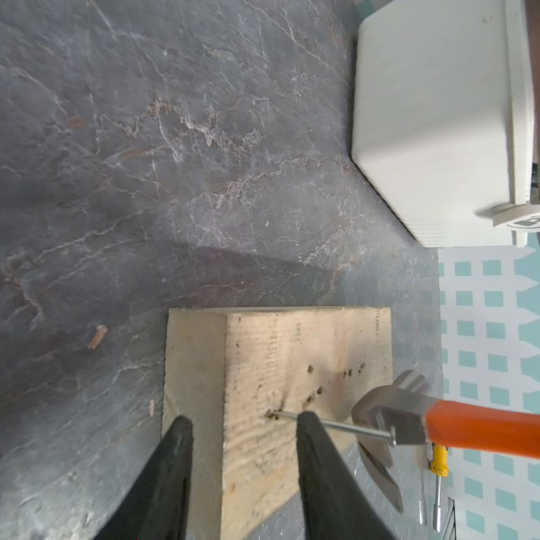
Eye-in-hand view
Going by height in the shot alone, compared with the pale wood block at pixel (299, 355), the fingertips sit lower.
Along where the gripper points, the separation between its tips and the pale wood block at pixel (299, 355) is 5.0 cm.
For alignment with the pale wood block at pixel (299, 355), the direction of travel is right.
